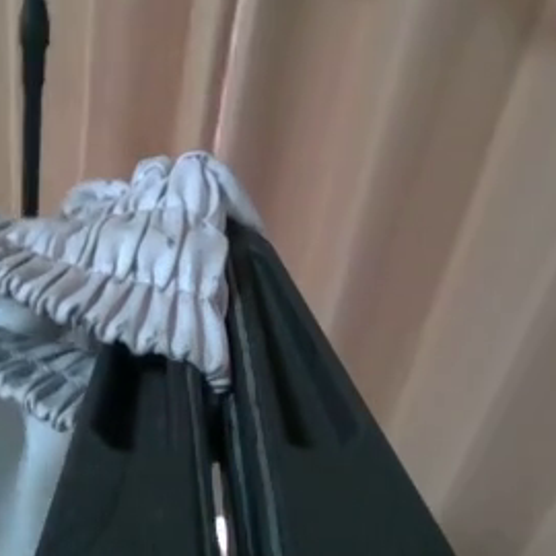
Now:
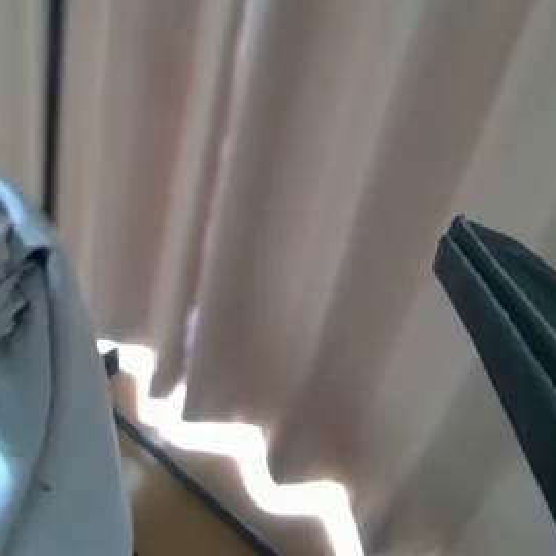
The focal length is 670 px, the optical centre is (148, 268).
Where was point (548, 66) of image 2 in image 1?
[520, 166]
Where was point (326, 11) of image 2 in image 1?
[297, 109]
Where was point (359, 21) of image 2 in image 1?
[330, 119]
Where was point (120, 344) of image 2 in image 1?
hidden
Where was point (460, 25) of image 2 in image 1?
[430, 125]
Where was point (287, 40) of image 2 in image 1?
[260, 136]
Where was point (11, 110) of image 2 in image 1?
out of view
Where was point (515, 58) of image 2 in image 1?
[487, 158]
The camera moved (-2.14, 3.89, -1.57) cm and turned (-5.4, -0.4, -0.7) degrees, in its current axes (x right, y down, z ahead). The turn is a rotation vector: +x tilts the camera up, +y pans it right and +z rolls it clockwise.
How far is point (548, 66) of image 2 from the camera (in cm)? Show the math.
Same point in image 1: (520, 166)
Lens distortion: too large to triangulate
Estimated depth ≈ 59.2 cm
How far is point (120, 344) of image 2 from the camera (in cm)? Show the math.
Same point in image 1: hidden, so can't triangulate
Estimated depth ≈ 117.8 cm
